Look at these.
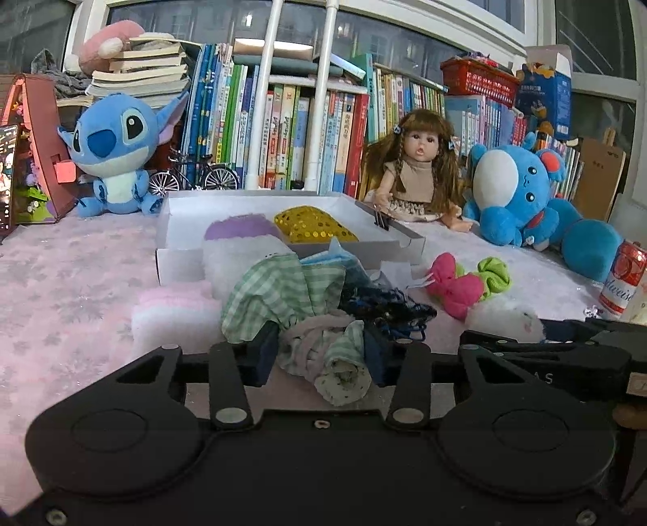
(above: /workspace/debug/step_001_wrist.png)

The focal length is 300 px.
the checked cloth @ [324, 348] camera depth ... 5.3 inches.
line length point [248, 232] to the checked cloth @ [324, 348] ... 7.8 inches.
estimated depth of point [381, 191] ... 20.7 inches.
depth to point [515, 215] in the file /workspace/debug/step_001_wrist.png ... 20.1 inches.
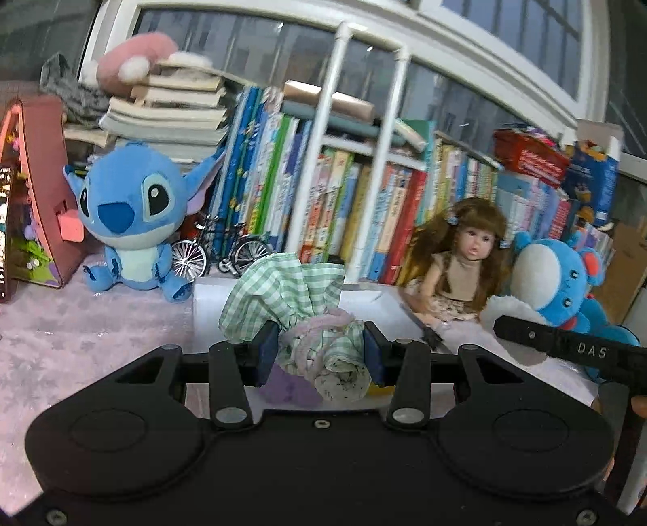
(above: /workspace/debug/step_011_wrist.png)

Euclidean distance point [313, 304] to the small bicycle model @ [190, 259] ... 12.4 inches.
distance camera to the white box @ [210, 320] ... 13.2 inches.
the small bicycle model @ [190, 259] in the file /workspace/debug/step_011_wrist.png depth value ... 15.9 inches.
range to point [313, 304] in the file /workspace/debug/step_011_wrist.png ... 5.9 inches.
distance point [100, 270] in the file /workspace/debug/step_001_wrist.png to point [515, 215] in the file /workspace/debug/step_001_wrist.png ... 26.3 inches.
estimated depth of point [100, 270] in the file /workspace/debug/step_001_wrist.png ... 9.4 inches.
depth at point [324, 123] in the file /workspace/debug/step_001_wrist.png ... 22.3 inches.
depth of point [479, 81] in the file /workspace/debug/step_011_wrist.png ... 23.9 inches.
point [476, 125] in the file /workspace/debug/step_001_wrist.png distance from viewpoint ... 24.0 inches.
